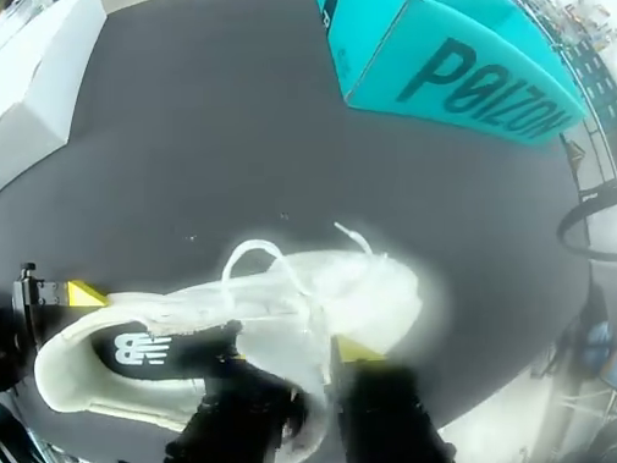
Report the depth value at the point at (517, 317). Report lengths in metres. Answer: 0.270 metres
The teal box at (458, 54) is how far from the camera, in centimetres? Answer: 16.0 centimetres
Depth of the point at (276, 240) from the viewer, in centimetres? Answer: 22.3 centimetres
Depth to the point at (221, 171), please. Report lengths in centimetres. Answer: 22.2 centimetres
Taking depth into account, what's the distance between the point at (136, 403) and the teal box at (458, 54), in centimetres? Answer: 39.1 centimetres
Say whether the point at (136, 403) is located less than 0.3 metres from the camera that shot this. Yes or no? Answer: Yes
